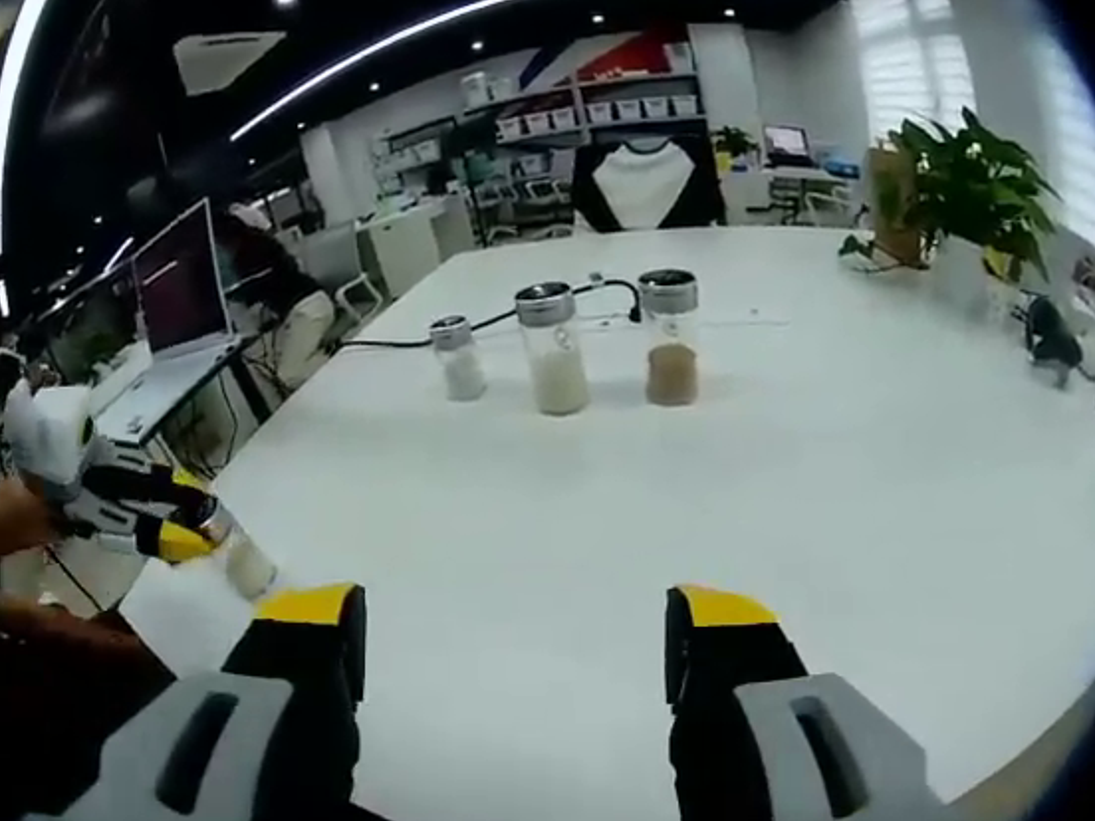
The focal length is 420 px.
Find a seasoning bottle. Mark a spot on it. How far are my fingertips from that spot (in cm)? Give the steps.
Where the fingertips would meet: at (549, 572), depth ≈ 12.8 cm
Seasoning bottle: at (548, 304), depth ≈ 36.8 cm
Forward = object depth − fingertip depth = 36.8 − 12.8 = 24.0 cm
Right of the fingertips ≈ 1.9 cm
Down from the fingertips ≈ -14.4 cm
Total distance = √(forward² + right² + down²) = √(24.0² + 1.9² + (-14.4)²) = 28.1 cm
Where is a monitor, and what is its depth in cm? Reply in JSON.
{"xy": [173, 266], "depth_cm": 54.0}
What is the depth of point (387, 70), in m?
3.93
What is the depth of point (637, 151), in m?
1.06
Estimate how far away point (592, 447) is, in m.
0.38
